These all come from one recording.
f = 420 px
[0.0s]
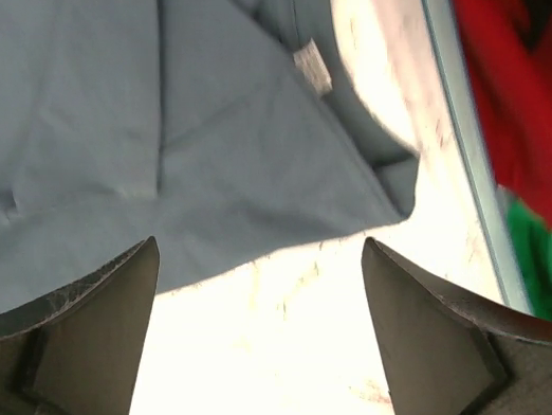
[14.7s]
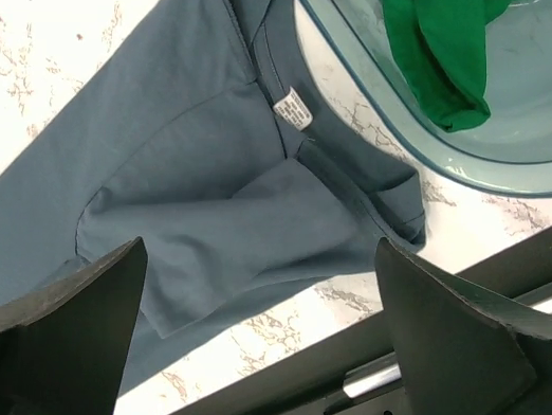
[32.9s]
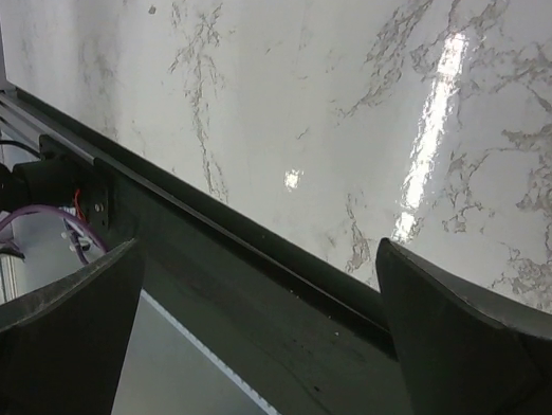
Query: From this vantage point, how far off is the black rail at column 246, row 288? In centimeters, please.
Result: The depth is 34.2 cm.
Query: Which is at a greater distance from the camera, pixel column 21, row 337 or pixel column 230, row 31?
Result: Pixel column 230, row 31 is farther.
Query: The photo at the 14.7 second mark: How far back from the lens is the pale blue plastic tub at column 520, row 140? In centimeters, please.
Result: 24.6 cm or so.
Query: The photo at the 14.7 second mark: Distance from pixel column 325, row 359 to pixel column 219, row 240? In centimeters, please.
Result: Just about 12.1 cm.
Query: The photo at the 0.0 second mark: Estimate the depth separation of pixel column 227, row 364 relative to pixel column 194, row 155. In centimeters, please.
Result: Pixel column 227, row 364 is 6.8 cm farther back.
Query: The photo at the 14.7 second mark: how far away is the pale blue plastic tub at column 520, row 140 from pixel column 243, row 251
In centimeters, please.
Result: About 19.0 cm, straight-line.
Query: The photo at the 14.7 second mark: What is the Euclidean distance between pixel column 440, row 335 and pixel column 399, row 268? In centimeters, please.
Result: Close to 3.1 cm.
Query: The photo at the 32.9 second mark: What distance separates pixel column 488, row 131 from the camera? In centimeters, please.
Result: The depth is 19.6 cm.
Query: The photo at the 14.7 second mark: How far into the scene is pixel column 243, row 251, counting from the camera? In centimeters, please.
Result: The depth is 29.8 cm.
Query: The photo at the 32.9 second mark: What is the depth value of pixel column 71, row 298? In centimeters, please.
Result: Close to 9.3 cm.
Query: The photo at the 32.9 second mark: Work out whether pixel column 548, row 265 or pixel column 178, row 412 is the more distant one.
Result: Pixel column 178, row 412 lies farther out.
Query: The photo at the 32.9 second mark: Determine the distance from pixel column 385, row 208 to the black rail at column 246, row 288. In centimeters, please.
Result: Best guess: 14.8 cm.
